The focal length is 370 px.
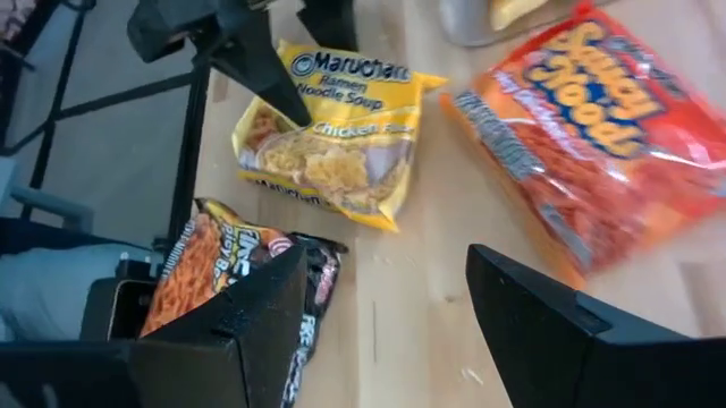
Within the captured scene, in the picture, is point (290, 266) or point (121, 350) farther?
point (290, 266)

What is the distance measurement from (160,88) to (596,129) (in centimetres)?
187.5

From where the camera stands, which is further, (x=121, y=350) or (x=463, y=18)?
(x=463, y=18)

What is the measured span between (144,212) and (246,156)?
1423 millimetres

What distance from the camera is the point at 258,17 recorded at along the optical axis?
0.666ft

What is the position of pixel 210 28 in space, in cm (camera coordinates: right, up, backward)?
(-8.1, 9.4, -20.0)

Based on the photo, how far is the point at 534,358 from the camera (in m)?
0.074

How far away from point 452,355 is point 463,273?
4.7 centimetres

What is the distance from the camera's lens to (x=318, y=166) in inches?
9.37

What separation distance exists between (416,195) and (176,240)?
192mm

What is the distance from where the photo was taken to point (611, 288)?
0.646ft

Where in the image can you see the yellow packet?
[335,135]

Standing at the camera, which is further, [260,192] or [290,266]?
[260,192]

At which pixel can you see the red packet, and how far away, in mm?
(590,135), 189 mm

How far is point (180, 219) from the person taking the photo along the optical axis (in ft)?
0.984

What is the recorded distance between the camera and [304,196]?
0.260m

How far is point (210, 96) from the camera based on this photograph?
337 millimetres

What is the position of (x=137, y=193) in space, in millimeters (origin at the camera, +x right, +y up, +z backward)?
(-908, 39, -1509)

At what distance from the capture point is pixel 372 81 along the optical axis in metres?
0.248
